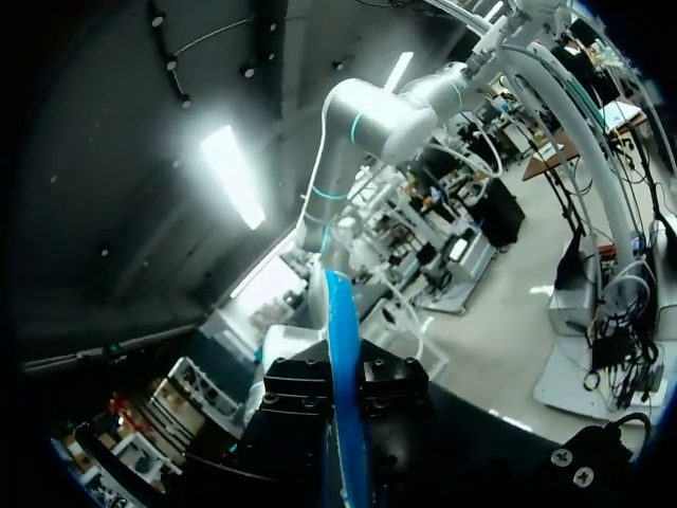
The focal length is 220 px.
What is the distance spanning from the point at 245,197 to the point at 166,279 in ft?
8.67

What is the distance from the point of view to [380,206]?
1.79 metres

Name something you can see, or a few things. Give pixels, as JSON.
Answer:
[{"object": "insole", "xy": [341, 349]}]

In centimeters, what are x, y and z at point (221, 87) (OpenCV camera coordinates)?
(-132.1, -185.1, 157.4)

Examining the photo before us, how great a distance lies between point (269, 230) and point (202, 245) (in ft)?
5.93

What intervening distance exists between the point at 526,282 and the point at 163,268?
4.97 meters

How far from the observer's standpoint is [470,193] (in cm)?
182.3

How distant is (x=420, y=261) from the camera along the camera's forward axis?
233.5 centimetres

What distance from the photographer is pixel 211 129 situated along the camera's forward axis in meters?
1.98

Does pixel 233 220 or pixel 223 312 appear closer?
pixel 233 220

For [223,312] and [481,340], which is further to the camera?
[223,312]

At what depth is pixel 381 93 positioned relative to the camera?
0.31 meters

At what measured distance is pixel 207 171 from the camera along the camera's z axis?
8.210 feet

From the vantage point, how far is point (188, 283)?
13.751 ft

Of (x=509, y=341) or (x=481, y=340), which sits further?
(x=481, y=340)

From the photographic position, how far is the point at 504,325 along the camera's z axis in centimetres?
111.7

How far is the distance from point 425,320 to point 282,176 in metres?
3.57

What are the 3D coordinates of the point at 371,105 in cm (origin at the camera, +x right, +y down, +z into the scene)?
(4.5, -25.8, 30.6)
